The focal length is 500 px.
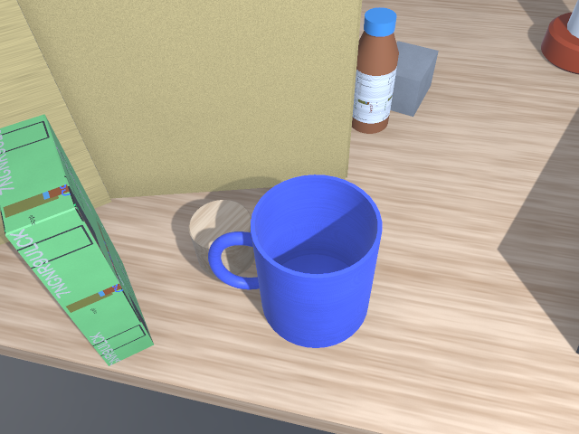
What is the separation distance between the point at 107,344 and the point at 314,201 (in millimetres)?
190

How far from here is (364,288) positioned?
0.354 meters

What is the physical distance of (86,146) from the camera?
1.473ft

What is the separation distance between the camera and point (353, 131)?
0.557 metres

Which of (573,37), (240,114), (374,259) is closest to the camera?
(374,259)

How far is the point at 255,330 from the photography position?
40.7 cm

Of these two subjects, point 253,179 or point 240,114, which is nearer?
point 240,114

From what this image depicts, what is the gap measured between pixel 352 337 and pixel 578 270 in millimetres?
210

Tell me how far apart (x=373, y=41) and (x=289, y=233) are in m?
0.208

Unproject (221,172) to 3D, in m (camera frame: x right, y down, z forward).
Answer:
(-0.067, -0.044, 0.486)

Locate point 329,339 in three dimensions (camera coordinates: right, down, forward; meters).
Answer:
(0.031, 0.095, 0.387)

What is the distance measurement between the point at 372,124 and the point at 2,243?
39.0cm

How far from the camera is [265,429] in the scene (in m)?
1.050

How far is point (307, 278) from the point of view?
1.040 ft

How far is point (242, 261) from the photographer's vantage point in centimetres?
43.0

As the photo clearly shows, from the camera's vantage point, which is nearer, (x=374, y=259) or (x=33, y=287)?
(x=374, y=259)

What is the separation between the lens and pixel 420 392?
37.1 cm
